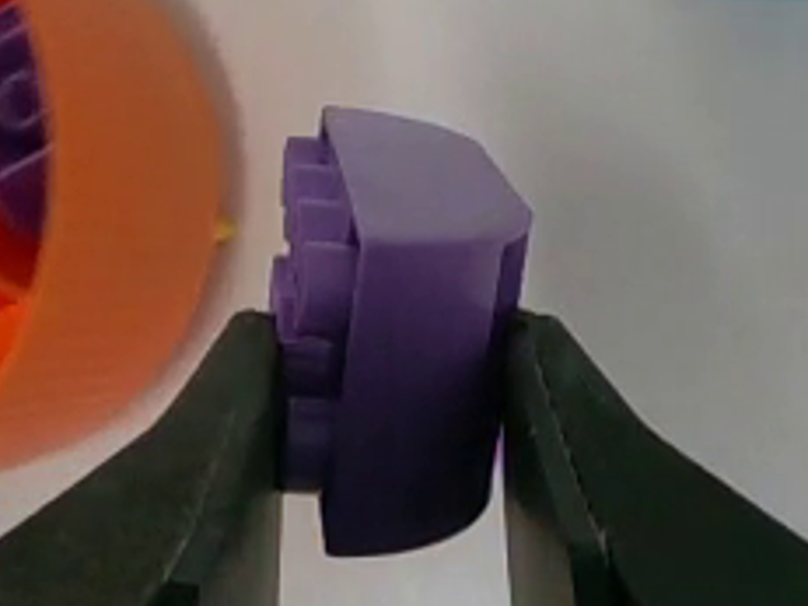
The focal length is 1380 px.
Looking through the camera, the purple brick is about 13 centimeters away.
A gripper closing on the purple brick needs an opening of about 2 centimeters.
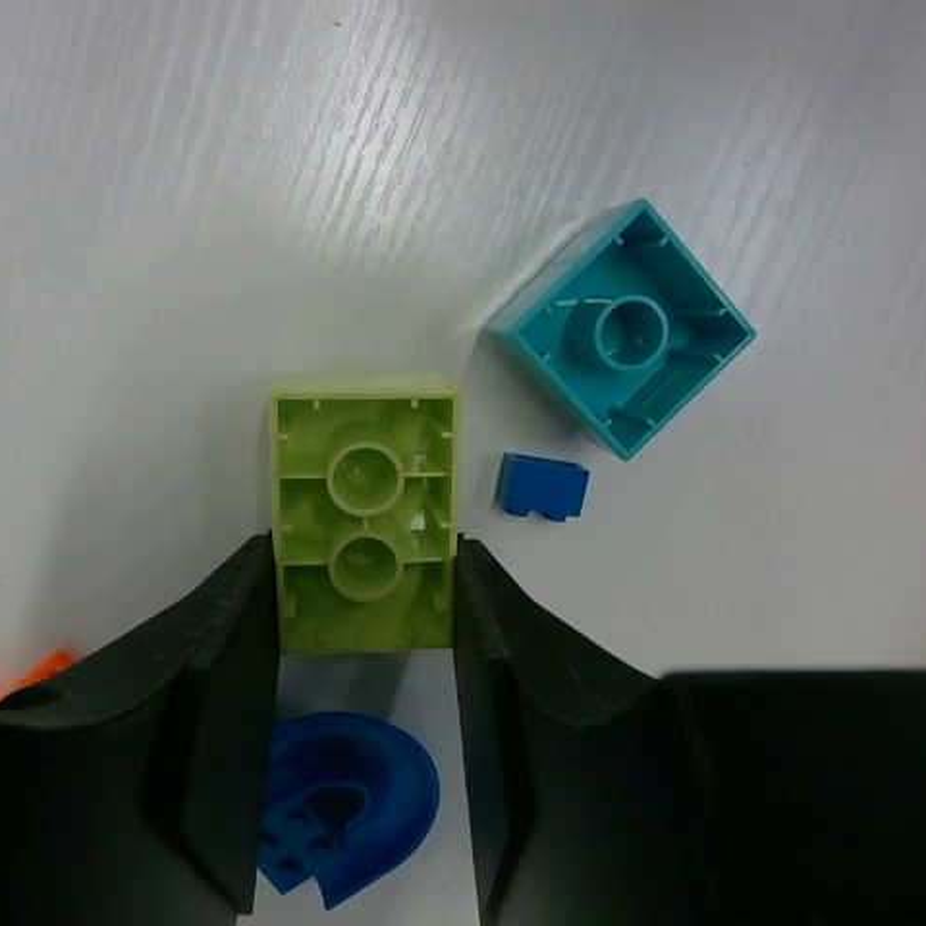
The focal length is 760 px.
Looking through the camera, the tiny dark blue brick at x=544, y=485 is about 15 centimeters away.
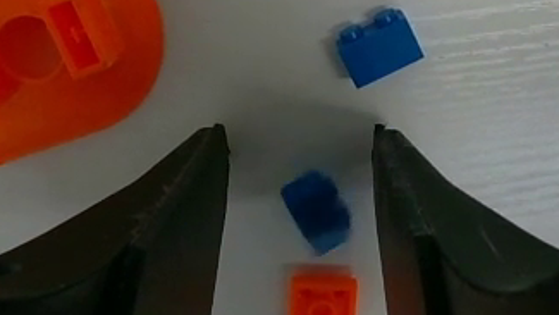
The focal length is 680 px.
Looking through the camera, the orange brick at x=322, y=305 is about 16 centimeters away.
